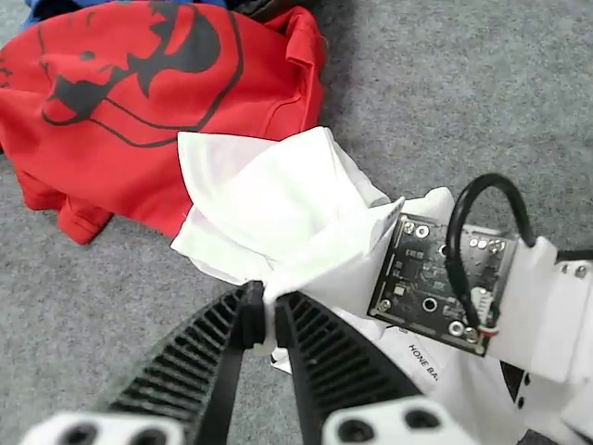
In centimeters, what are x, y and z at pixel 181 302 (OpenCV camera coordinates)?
(-7.2, 5.7, 28.9)

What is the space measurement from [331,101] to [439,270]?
182mm

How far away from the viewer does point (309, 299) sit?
0.396 feet

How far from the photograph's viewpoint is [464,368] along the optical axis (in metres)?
0.240

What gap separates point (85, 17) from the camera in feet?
0.805

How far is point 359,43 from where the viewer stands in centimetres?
31.4

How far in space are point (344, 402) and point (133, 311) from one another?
0.243 m

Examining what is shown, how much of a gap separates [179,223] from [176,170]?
0.037m

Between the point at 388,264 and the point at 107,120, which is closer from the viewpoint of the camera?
the point at 388,264

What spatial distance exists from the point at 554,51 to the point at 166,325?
1.074 ft

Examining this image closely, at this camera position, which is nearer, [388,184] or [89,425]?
[89,425]

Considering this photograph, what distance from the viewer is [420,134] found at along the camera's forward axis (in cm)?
29.1

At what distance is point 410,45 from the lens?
1.008 ft

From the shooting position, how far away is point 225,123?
0.824ft

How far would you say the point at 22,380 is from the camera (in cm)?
29.4

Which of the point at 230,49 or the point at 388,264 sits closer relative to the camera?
the point at 388,264

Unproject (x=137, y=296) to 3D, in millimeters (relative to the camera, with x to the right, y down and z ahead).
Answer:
(-104, 54, 295)

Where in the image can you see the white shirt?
(269, 205)
